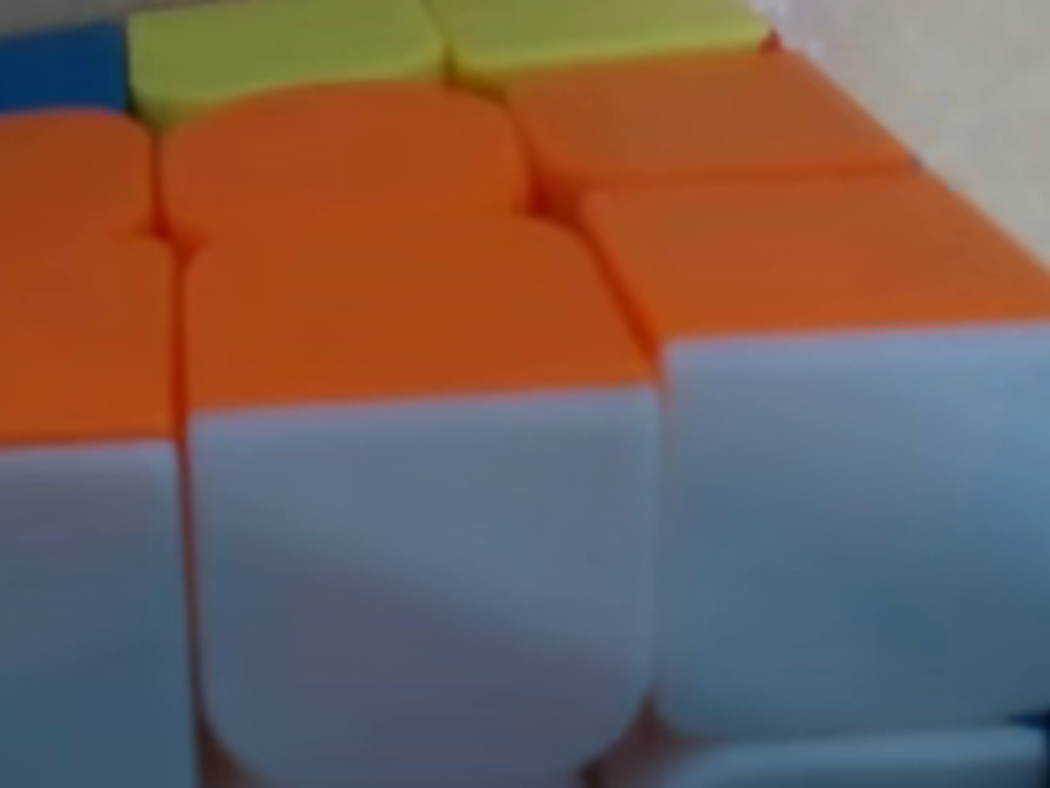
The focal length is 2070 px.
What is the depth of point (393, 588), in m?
0.076
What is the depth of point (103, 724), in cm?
7.7
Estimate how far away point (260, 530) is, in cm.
7.5
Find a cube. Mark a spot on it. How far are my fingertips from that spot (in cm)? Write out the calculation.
Where the fingertips would meet: pixel (366, 624), depth ≈ 12.0 cm
Cube: pixel (881, 373), depth ≈ 7.6 cm
Ahead = object depth - fingertip depth = 7.6 - 12.0 = -4.4 cm
Right of the fingertips ≈ 1.7 cm
Down from the fingertips ≈ -1.9 cm
Total distance = √(ahead² + right² + down²) = √((-4.4)² + 1.7² + (-1.9)²) = 5.1 cm
